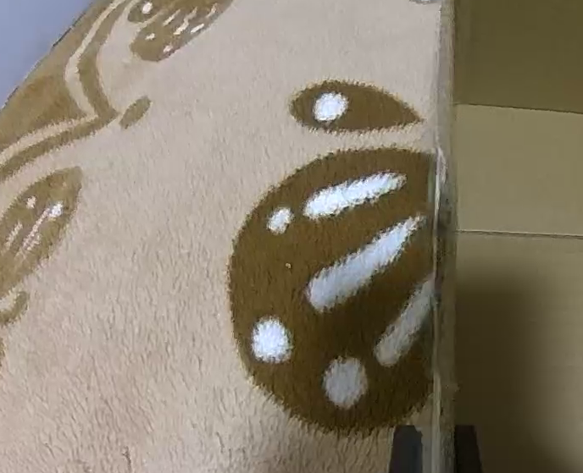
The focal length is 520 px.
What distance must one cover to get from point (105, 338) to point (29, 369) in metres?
0.052

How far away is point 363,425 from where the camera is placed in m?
0.177

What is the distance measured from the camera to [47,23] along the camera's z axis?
1.018 meters

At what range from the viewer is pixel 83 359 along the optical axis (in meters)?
0.227

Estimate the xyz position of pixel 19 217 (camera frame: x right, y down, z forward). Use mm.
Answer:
(-173, -17, 297)

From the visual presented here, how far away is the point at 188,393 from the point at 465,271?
0.121 metres

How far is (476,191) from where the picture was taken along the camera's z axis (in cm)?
20.8

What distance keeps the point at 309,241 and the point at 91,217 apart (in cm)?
12.7

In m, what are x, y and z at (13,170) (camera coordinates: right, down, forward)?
(-0.198, -0.051, 0.327)

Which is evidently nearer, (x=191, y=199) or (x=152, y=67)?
(x=191, y=199)

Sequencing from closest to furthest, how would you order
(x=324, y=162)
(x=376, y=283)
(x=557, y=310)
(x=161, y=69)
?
(x=557, y=310), (x=376, y=283), (x=324, y=162), (x=161, y=69)

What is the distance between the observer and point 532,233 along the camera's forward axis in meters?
0.194

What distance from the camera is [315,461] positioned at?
0.577ft

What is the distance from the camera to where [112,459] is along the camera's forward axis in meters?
0.200

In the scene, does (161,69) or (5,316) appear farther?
(161,69)

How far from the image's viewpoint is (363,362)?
188mm

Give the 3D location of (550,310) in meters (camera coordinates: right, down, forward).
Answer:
(0.097, 0.027, 0.178)

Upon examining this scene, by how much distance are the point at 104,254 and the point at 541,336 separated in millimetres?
204

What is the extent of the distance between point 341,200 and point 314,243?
23 millimetres

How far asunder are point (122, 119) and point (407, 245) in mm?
197

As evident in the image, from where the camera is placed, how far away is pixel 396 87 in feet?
0.830

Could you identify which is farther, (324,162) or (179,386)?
(324,162)

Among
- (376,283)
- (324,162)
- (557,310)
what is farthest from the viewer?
(324,162)
